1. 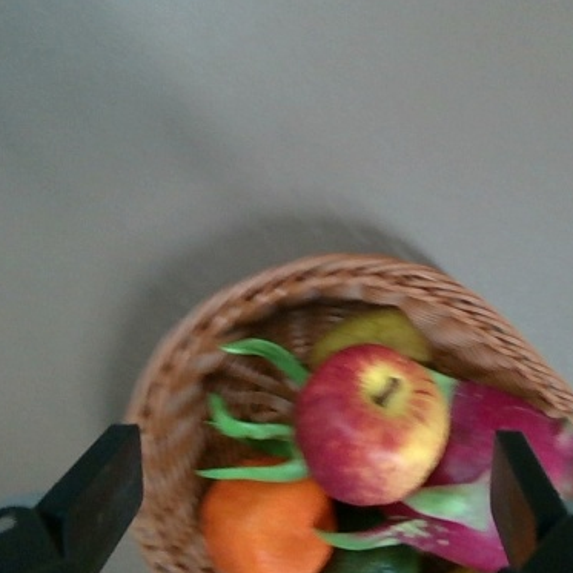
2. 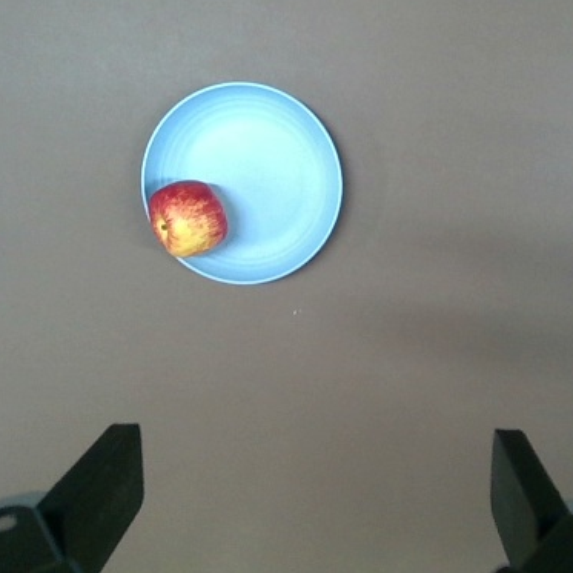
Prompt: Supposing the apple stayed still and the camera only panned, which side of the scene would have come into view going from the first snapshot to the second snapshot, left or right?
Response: Right

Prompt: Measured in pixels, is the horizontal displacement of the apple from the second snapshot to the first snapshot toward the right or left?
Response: Right

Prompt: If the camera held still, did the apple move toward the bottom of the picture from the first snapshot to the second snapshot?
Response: No

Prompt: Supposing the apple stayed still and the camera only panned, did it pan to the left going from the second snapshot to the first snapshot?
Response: Yes

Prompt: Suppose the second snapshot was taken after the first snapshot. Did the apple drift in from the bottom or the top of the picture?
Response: The bottom

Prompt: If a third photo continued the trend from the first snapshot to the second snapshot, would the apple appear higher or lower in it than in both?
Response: Higher

